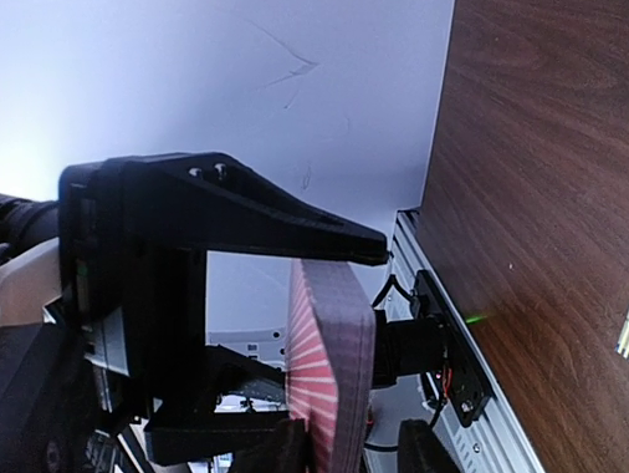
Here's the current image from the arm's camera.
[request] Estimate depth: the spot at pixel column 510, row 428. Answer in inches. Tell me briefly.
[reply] The spot at pixel column 510, row 428 lies at roughly 13 in from the camera.
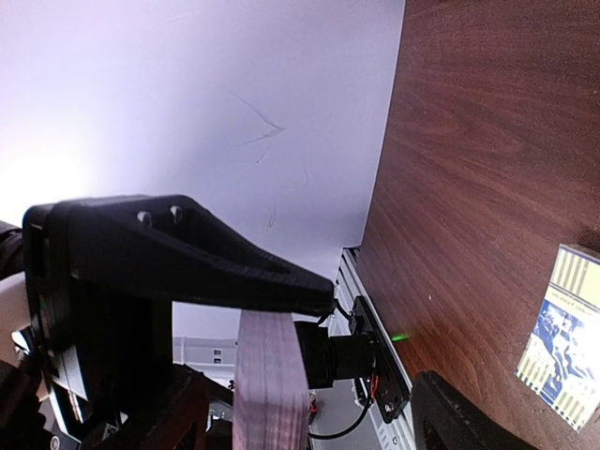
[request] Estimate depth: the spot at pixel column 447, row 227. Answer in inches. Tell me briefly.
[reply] The spot at pixel column 447, row 227 lies at roughly 11 in from the camera.
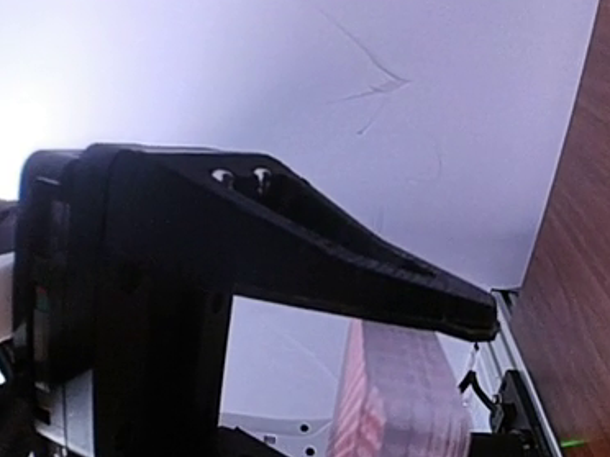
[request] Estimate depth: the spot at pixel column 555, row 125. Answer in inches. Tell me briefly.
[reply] The spot at pixel column 555, row 125 lies at roughly 19 in from the camera.
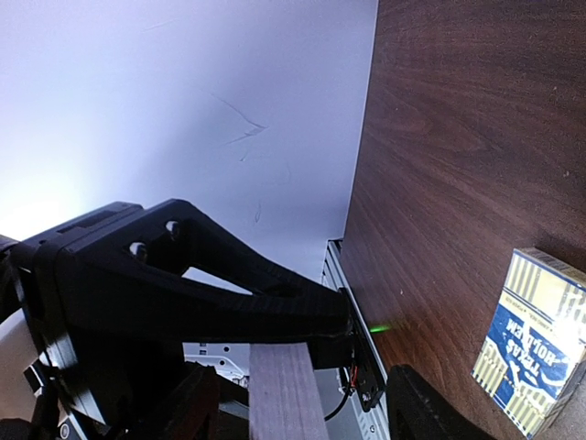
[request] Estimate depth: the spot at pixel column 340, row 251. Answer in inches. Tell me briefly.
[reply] The spot at pixel column 340, row 251 lies at roughly 22 in from the camera.
